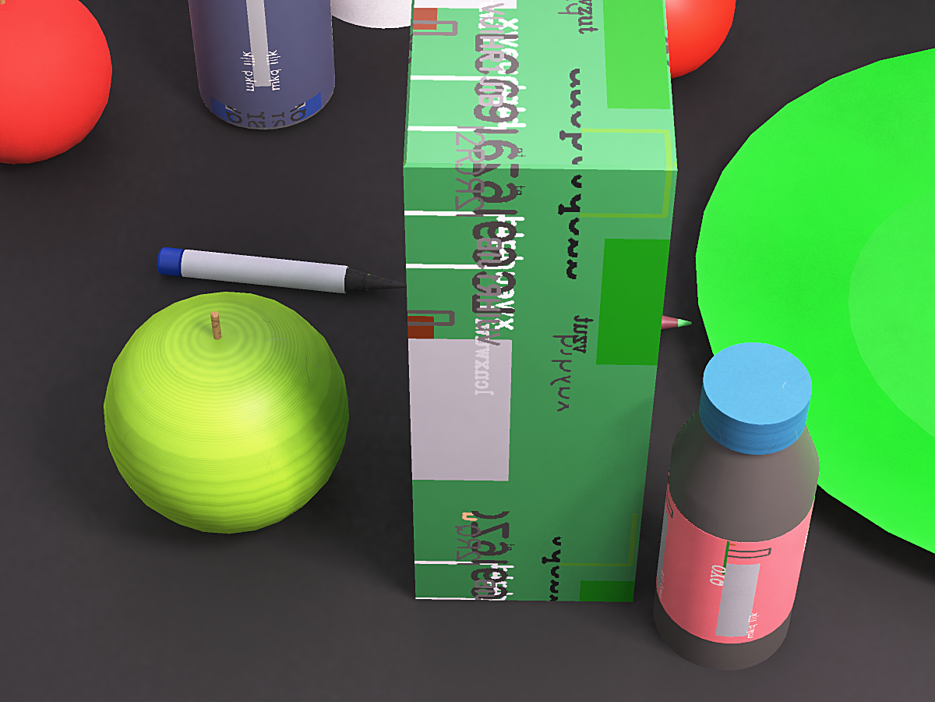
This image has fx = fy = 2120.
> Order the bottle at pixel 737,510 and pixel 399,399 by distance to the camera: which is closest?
The bottle at pixel 737,510 is closest.
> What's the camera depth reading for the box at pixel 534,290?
Roughly 565 mm.
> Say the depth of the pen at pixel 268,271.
Estimated at 756 mm.
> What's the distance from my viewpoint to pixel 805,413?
That's 584 mm.
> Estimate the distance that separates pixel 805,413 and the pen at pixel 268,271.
approx 242 mm
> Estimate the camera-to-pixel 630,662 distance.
657 mm from the camera.
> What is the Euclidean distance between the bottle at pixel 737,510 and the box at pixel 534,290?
That's roughly 90 mm.
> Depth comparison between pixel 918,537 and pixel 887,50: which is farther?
Pixel 887,50 lies farther out.
